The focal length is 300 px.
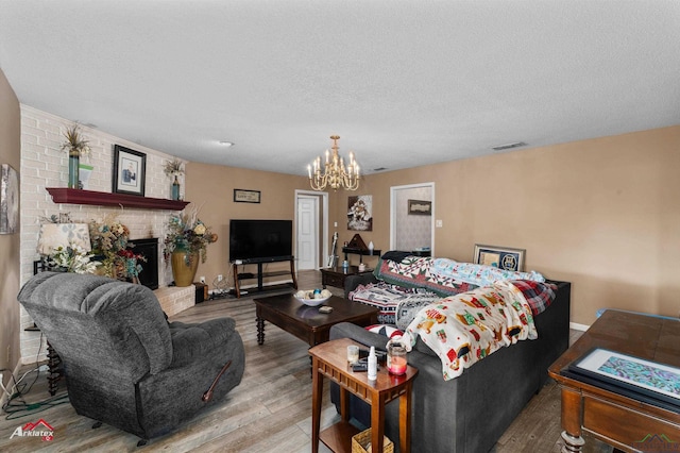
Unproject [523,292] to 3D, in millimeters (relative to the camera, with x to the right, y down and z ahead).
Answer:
(1319, 478, 2186)

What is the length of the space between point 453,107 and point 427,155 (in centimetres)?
196

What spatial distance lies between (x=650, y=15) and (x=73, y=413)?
4103 millimetres

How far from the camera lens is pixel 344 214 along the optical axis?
703 centimetres

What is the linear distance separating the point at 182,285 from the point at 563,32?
504 cm

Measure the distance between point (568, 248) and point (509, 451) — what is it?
298 cm

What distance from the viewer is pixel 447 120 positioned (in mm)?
3014

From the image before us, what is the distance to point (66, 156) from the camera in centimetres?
309

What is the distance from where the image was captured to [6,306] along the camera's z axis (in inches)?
90.0

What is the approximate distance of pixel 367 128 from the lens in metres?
3.25

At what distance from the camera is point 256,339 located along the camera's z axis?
3354 millimetres

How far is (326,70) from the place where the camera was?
2.03 meters

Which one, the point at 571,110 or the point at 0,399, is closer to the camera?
the point at 0,399

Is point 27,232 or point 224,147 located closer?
point 27,232

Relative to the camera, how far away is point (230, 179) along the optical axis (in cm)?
559

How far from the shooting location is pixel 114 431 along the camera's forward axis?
1.92 meters

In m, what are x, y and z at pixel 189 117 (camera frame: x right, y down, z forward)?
(-1.46, -1.06, 2.96)

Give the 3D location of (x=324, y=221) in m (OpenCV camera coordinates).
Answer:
(-0.36, -0.11, 7.19)

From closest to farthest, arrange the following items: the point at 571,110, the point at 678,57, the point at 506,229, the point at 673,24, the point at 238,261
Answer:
the point at 673,24 < the point at 678,57 < the point at 571,110 < the point at 506,229 < the point at 238,261

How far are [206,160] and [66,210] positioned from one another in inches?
85.6

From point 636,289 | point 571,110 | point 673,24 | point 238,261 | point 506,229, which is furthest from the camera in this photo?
point 238,261

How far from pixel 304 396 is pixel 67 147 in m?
3.31

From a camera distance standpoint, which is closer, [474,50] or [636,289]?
[474,50]
